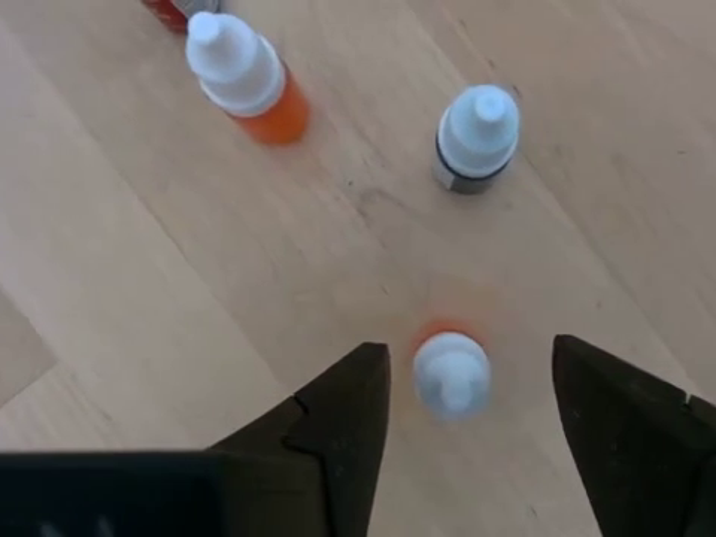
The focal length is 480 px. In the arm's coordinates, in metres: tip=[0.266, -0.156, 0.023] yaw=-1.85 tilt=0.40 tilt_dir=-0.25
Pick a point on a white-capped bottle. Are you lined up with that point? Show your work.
White-capped bottle: pixel (451, 364)
Spot straight below the gripper: (472, 353)
Offset right in the image ~ -0.005 m
Offset up in the image ~ 0.001 m
Image right, in the arm's axes = (cos(yaw), sin(yaw)) = (cos(-1.85), sin(-1.85)) = (-0.276, -0.961)
Image up, in the arm's axes = (-sin(yaw), cos(yaw)) = (0.961, -0.276)
Move = offset right * image right + offset up * image up = -0.005 * (-0.276, -0.961) + 0.001 * (0.961, -0.276) = (0.002, 0.005) m
Target = tip + move = (0.266, -0.156) + (0.002, 0.005) = (0.268, -0.151) m
Distance to move = sqrt(0.002**2 + 0.005**2) = 0.005 m
Lined up (within 0.02 m)? 0.005 < 0.02, so yes
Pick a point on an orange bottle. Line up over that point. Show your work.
Orange bottle: pixel (246, 79)
Spot straight below the gripper: (472, 353)
Offset right in the image ~ -0.047 m
Offset up in the image ~ 0.057 m
Image right, in the arm's axes = (cos(yaw), sin(yaw)) = (cos(-1.85), sin(-1.85)) = (-0.276, -0.961)
Image up, in the arm's axes = (-sin(yaw), cos(yaw)) = (0.961, -0.276)
Move = offset right * image right + offset up * image up = -0.047 * (-0.276, -0.961) + 0.057 * (0.961, -0.276) = (0.068, 0.029) m
Target = tip + move = (0.266, -0.156) + (0.068, 0.029) = (0.334, -0.127) m
Distance to move = sqrt(0.068**2 + 0.029**2) = 0.074 m
Lined up already (within 0.02 m)? 0.074 >= 0.02, so no
